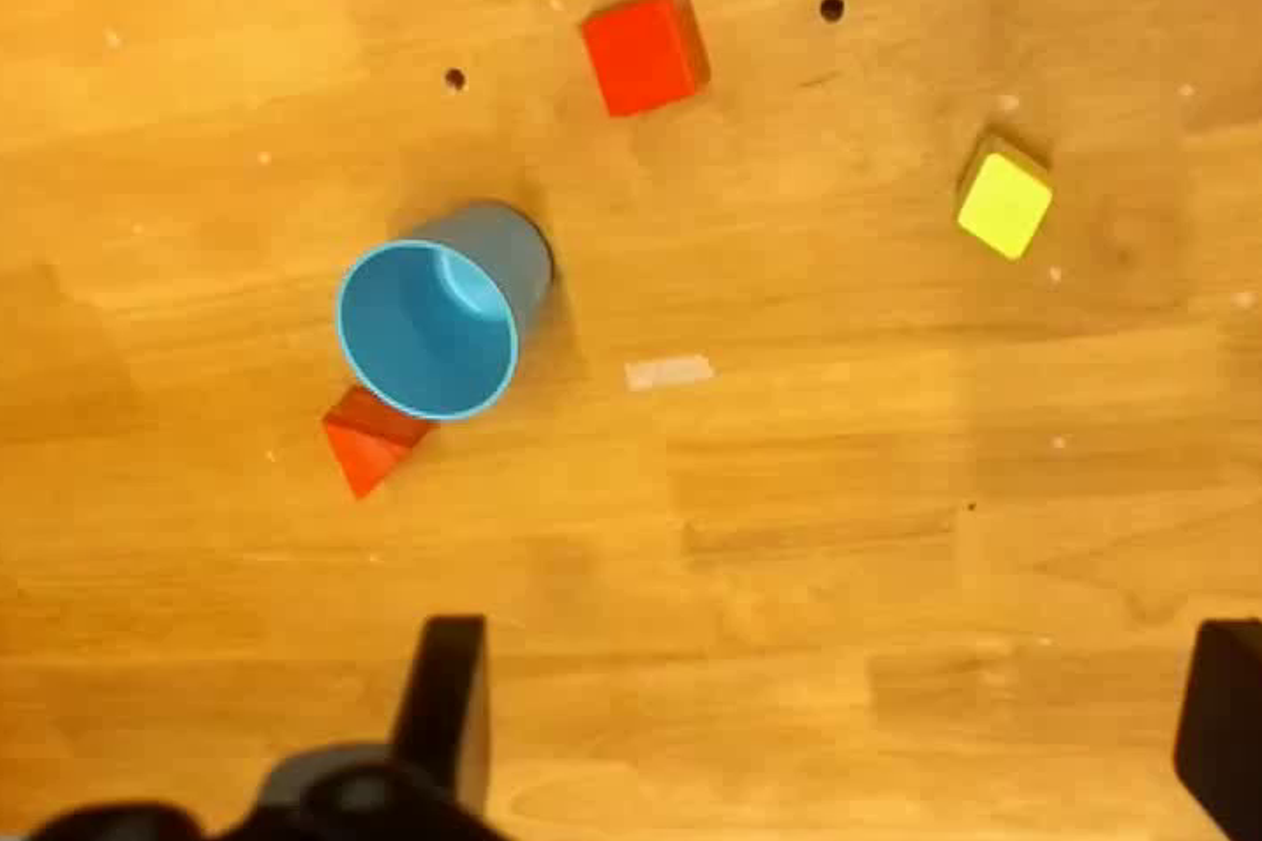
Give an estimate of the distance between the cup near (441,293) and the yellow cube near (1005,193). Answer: approx. 24.7 cm
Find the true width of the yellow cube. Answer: approx. 3.1 cm
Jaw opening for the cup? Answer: approx. 7.9 cm
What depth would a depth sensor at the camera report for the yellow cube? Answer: approx. 47.7 cm
